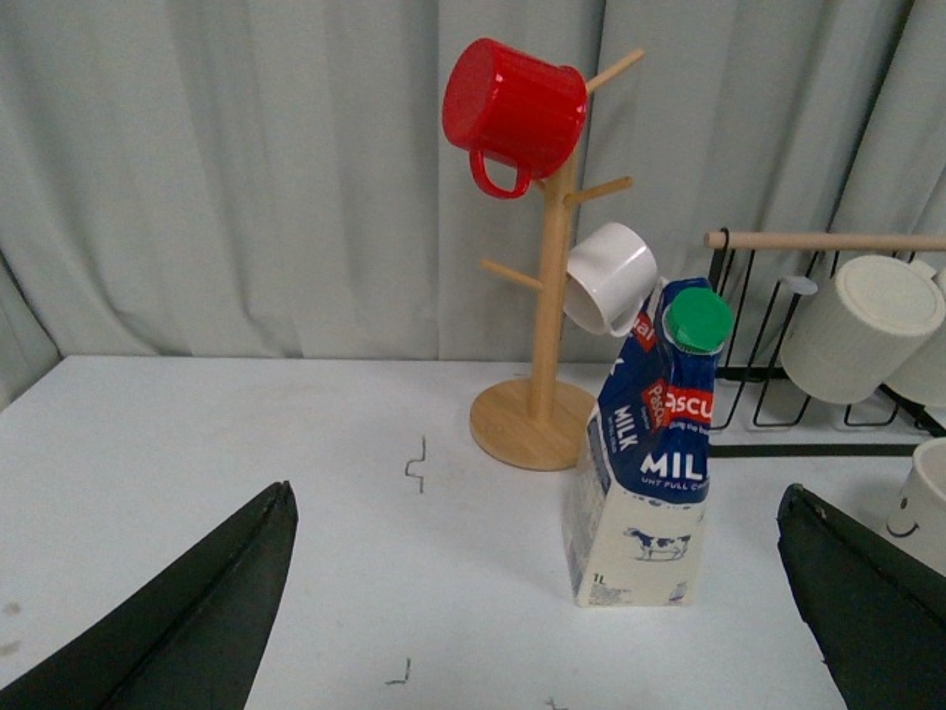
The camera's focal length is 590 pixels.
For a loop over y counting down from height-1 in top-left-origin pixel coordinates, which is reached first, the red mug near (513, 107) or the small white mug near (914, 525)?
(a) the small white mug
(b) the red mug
(a)
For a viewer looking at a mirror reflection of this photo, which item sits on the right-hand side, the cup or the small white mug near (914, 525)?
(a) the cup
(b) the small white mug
(a)
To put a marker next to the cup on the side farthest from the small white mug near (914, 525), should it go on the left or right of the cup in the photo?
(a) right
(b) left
(b)
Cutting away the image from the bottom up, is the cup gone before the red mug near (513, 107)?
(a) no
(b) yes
(b)
